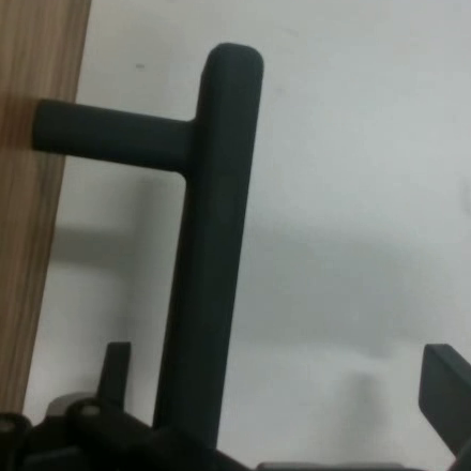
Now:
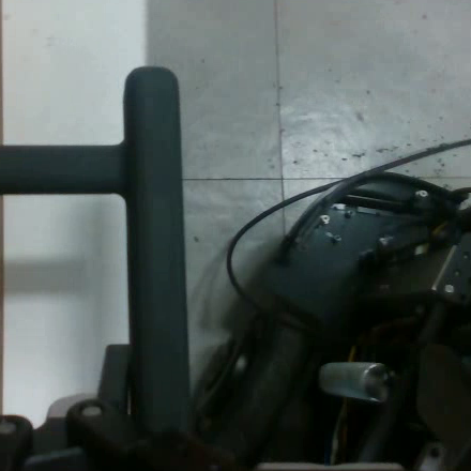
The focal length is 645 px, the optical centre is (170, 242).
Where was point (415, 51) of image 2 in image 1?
out of view
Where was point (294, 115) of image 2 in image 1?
out of view
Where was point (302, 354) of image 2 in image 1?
out of view
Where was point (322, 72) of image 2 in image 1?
out of view
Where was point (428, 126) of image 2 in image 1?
out of view
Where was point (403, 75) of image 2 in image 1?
out of view
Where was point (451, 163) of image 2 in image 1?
out of view
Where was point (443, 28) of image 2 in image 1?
out of view
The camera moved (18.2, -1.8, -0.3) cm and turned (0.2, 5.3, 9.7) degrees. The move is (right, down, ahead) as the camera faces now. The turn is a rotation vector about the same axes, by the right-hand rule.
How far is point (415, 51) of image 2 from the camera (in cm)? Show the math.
Same point in image 1: out of view, so can't triangulate
Estimated depth ≈ 84.9 cm
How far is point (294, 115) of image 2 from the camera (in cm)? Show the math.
Same point in image 1: out of view, so can't triangulate
Estimated depth ≈ 81.8 cm
